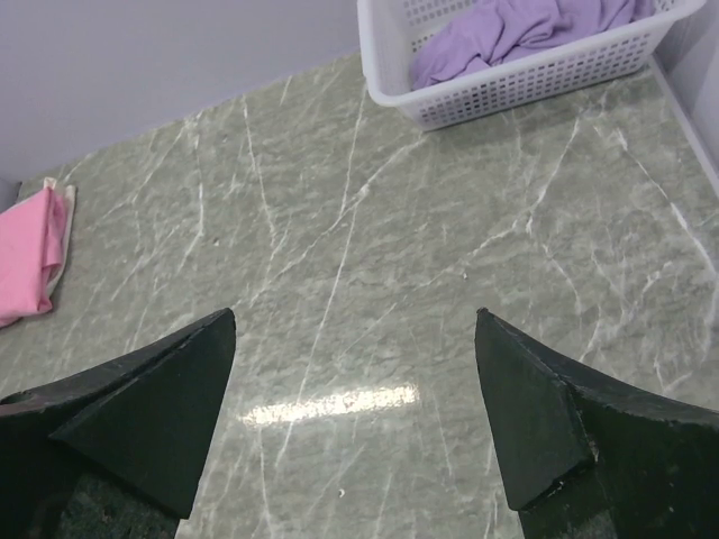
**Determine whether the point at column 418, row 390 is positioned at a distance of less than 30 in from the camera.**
Yes.

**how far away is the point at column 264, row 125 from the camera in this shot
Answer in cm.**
~70.9 cm.

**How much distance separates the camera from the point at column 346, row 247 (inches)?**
~22.2 in.

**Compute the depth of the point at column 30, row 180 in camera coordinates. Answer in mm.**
~905 mm.

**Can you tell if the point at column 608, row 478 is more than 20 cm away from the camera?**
No.

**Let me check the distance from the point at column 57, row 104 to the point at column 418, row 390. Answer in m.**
~0.779 m.

